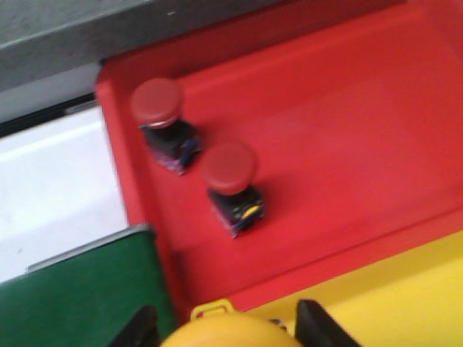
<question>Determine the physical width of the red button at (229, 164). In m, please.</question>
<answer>0.034 m.</answer>
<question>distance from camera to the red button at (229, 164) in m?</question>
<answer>0.293 m.</answer>
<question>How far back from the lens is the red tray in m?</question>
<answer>0.385 m.</answer>
